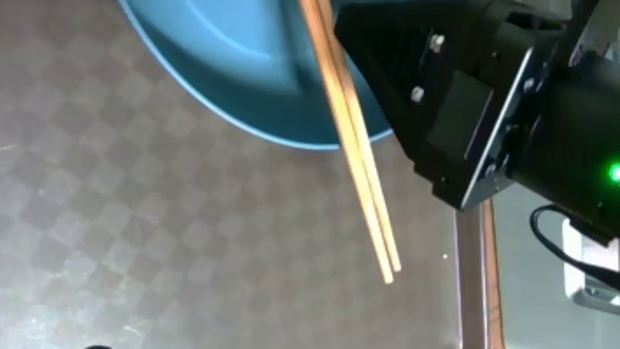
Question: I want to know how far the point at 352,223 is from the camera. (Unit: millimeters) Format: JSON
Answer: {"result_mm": 333}

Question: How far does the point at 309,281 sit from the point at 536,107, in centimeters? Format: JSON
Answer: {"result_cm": 17.4}

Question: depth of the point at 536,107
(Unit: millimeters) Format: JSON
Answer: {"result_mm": 188}

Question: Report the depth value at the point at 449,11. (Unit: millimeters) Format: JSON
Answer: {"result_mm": 199}

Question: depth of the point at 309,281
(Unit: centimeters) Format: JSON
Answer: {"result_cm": 32.0}

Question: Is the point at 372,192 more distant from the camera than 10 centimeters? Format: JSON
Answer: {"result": true}

